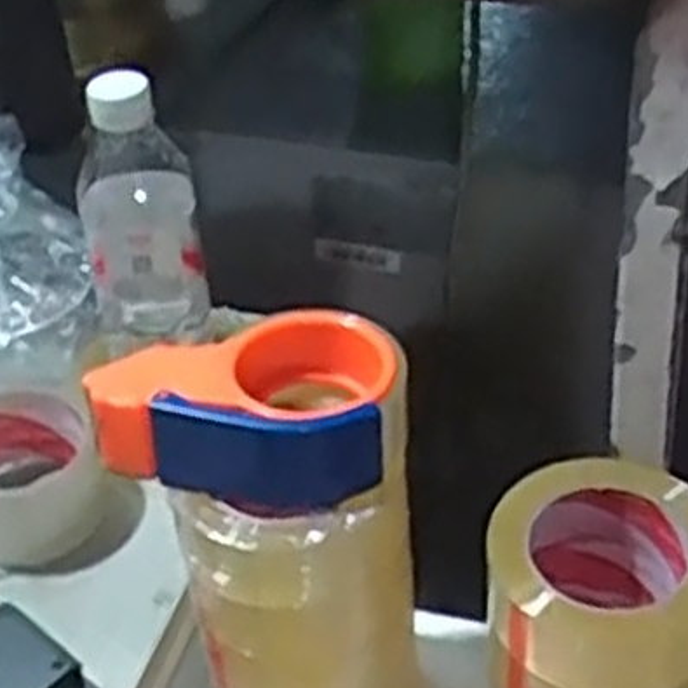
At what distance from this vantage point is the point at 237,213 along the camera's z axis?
1.076 metres

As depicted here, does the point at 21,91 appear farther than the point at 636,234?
Yes

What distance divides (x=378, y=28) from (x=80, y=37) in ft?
0.967

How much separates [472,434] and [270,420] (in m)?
0.553

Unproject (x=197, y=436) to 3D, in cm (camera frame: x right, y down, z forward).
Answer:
(-6.6, 4.2, 57.3)

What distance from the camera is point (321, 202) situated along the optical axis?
1.015 m

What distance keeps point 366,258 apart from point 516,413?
0.641 feet

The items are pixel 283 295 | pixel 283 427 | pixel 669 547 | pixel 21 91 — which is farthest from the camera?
pixel 21 91

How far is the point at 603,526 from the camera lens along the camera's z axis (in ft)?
2.177

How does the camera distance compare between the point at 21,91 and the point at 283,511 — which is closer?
the point at 283,511

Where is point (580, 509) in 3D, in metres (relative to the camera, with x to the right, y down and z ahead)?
(0.124, 0.086, 0.663)

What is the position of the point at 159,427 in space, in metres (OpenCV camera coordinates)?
(-0.084, 0.038, 0.578)

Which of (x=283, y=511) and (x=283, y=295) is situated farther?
(x=283, y=295)

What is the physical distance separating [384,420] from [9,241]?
36.4cm

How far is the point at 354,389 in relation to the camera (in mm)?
633

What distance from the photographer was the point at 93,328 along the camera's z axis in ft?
2.584

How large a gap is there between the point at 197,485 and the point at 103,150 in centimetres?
20.5

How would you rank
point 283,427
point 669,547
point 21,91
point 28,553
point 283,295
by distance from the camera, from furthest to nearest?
point 21,91
point 283,295
point 28,553
point 669,547
point 283,427

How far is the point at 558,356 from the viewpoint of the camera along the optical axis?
3.316 feet

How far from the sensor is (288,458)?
0.574 meters

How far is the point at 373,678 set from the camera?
658mm

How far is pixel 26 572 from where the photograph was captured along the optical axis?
70.5cm

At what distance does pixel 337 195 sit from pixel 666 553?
0.453 m
